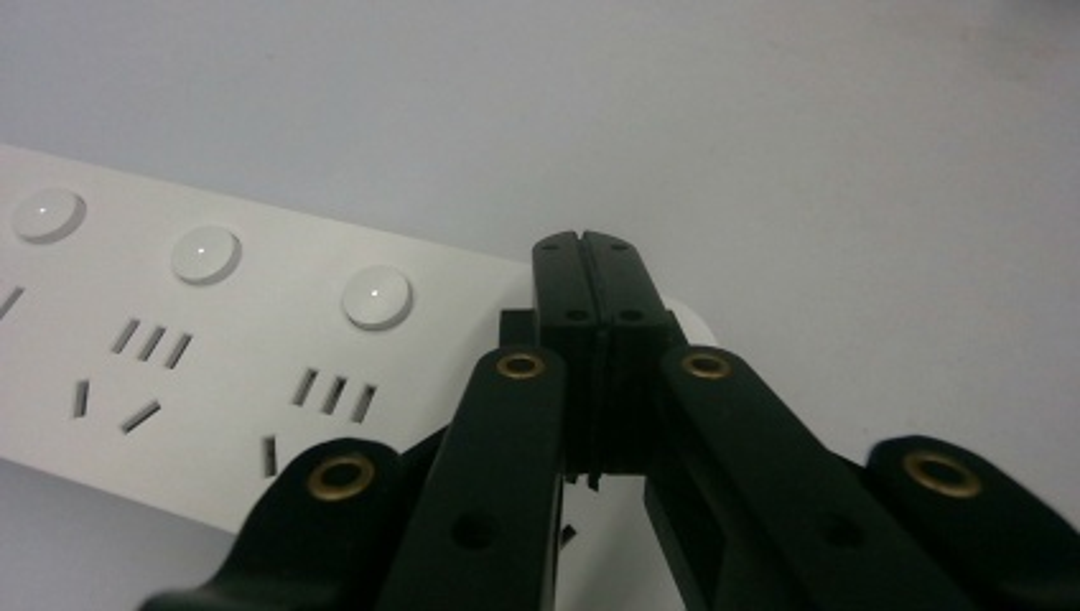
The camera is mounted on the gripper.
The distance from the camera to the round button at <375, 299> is 0.119 metres.
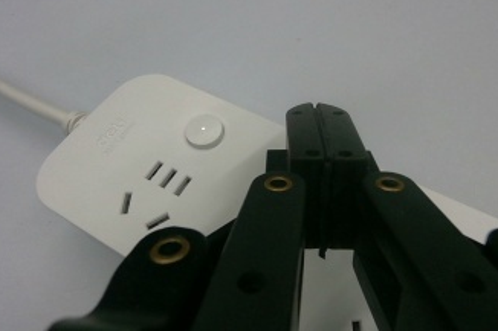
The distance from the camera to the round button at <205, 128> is 0.128 metres.
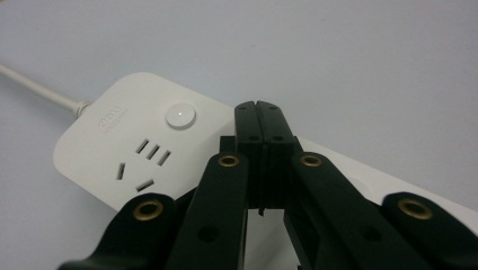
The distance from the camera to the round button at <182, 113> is 0.122 metres.
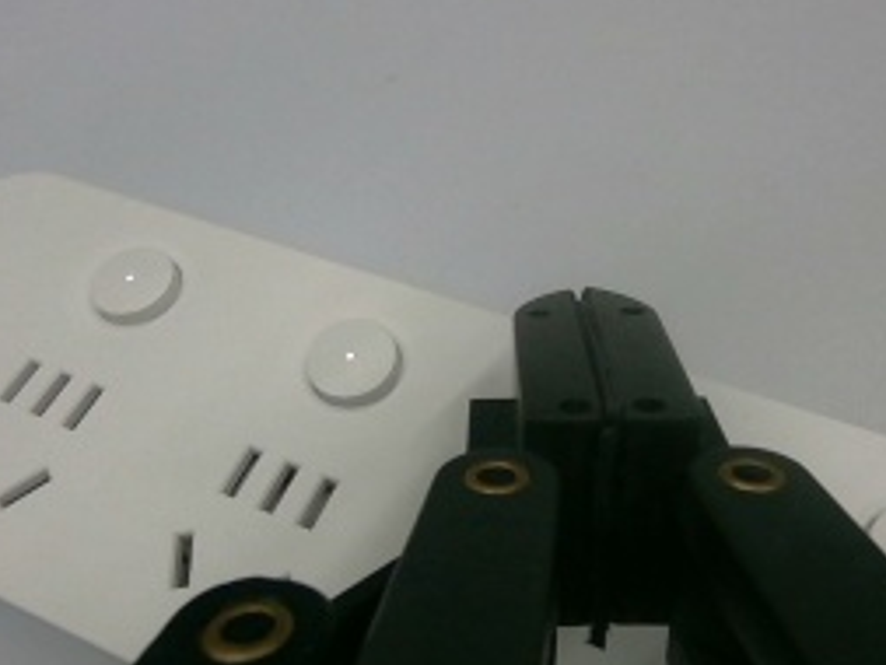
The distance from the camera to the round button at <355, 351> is 0.119 metres.
